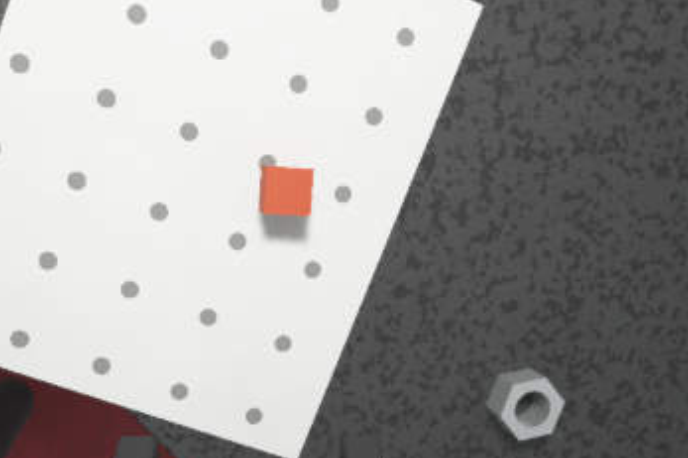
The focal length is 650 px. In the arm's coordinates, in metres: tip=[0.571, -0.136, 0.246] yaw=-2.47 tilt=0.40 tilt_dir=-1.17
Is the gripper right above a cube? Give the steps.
Cube: at (286, 191)
Where the gripper would land: (203, 273)
Gap right in the image: about 0.045 m
Gap up in the image: about 0.051 m
Image right, in the arm's axes = (cos(yaw), sin(yaw)) = (cos(-2.47), sin(-2.47)) = (-0.783, -0.622)
Image up, in the arm's axes = (-sin(yaw), cos(yaw)) = (0.622, -0.783)
Move = gap right * image right + gap up * image up = 0.045 * (-0.783, -0.622) + 0.051 * (0.622, -0.783) = (-0.004, -0.068) m
Target = tip + move = (0.571, -0.136) + (-0.004, -0.068) = (0.567, -0.204) m
Length of the move = sqrt((-0.004)^2 + (-0.068)^2) = 0.068 m
Lined up (within 0.02 m)? 0.068 >= 0.02, so no
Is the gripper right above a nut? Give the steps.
Nut: at (538, 409)
Where the gripper would land: (203, 273)
Gap right in the image: about 0.221 m
Gap up in the image: about -0.094 m
Image right, in the arm's axes = (cos(yaw), sin(yaw)) = (cos(-2.47), sin(-2.47)) = (-0.783, -0.622)
Image up, in the arm's axes = (-sin(yaw), cos(yaw)) = (0.622, -0.783)
Move = gap right * image right + gap up * image up = 0.221 * (-0.783, -0.622) + (-0.094) * (0.622, -0.783) = (-0.232, -0.064) m
Target = tip + move = (0.571, -0.136) + (-0.232, -0.064) = (0.339, -0.200) m
Length of the move = sqrt((-0.232)^2 + (-0.064)^2) = 0.241 m
Lined up (within 0.02 m)? 0.241 >= 0.02, so no
